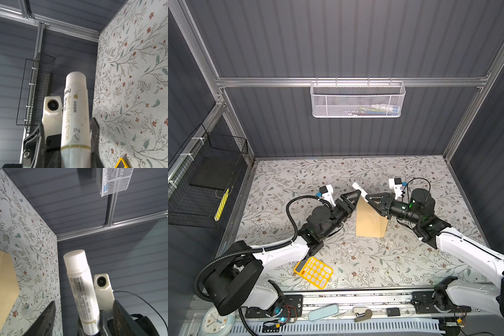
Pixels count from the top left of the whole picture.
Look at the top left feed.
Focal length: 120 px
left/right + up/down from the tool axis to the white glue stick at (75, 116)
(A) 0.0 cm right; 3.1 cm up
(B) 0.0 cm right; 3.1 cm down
A
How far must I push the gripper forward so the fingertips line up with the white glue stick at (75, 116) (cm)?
1.1 cm
